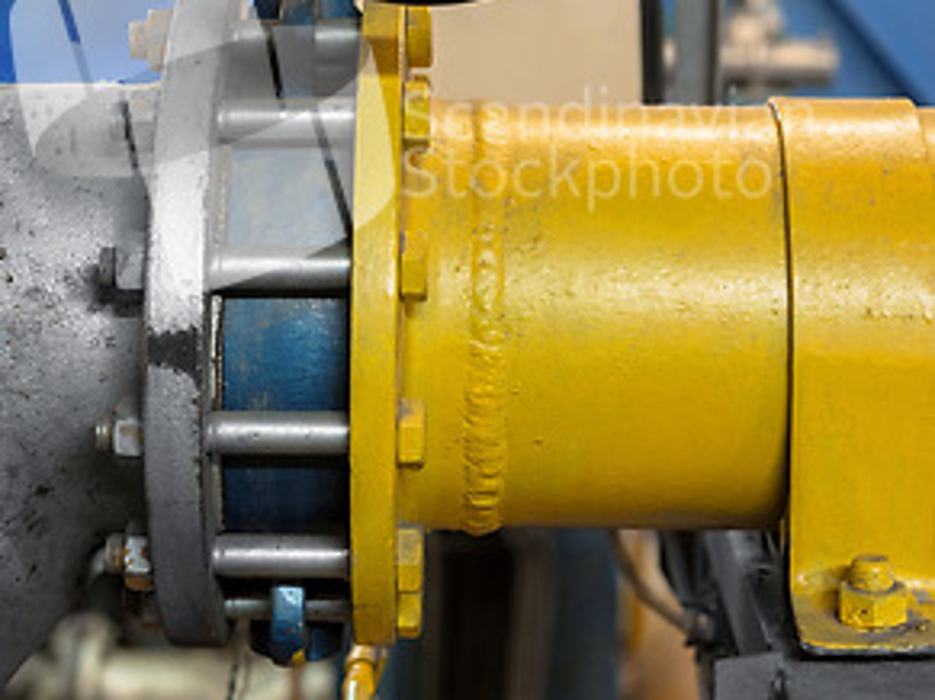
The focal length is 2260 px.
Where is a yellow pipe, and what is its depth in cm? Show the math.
Pixel: (596, 319)
Edge pixels: (592, 525), (602, 110)
Span in pixels = sqrt((602 - 592)^2 + (525 - 110)^2) = 415 px
Real span: about 21.5 cm
Depth = focal length * real span / span in pixels = 2260 * 21.5 / 415 = 117.1 cm
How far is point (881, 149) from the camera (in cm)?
119.3
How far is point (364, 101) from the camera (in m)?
1.125
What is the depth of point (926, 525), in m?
1.173
